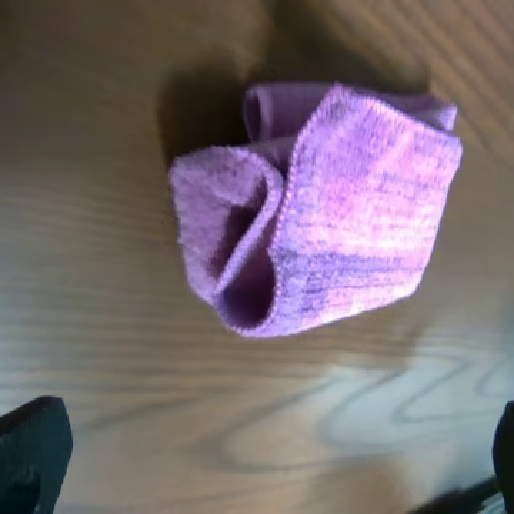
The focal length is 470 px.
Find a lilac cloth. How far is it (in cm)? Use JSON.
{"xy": [310, 206], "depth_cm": 17.3}
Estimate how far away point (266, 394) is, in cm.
28.6
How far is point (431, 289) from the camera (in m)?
0.357
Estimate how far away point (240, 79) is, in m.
0.196
